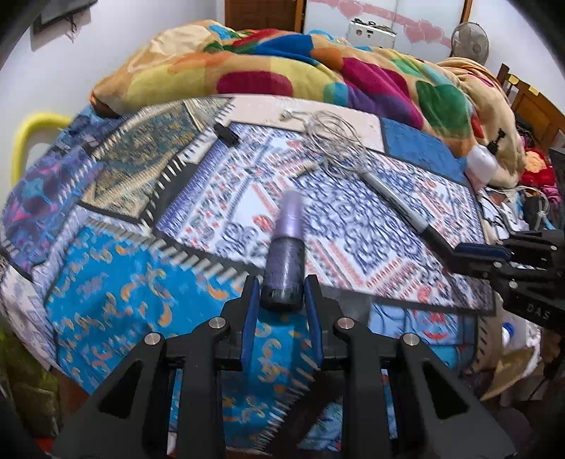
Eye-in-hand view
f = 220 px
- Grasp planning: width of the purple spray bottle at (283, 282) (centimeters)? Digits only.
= 2.3
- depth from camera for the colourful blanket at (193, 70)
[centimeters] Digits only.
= 30.1
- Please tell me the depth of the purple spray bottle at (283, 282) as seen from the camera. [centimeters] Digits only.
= 12.0
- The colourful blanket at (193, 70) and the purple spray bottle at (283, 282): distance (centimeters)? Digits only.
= 40.8
